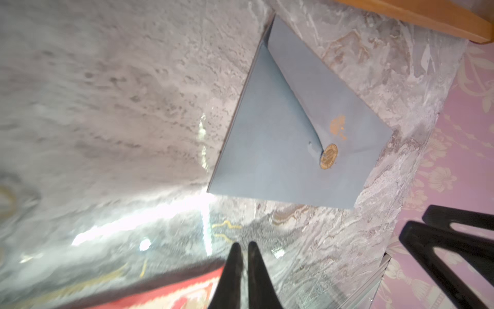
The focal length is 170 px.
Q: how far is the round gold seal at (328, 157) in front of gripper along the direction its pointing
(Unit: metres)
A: Around 0.09 metres to go.
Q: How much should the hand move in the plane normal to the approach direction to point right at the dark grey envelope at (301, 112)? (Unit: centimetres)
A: The in-plane displacement from the gripper axis to the dark grey envelope at (301, 112) amounts to 4 centimetres to the right and 5 centimetres up.
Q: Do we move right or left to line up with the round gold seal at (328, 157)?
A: Right.
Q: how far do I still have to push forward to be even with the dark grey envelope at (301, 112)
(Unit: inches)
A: Still 3 inches.
